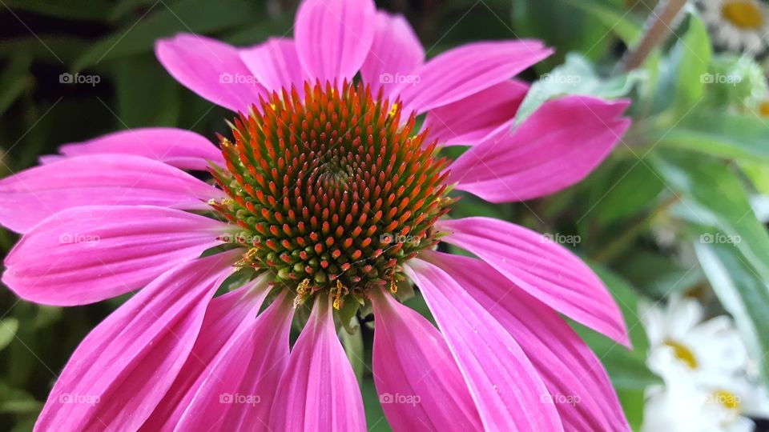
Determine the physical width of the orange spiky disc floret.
approximately 33 millimeters
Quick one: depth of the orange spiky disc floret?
approximately 117 millimeters
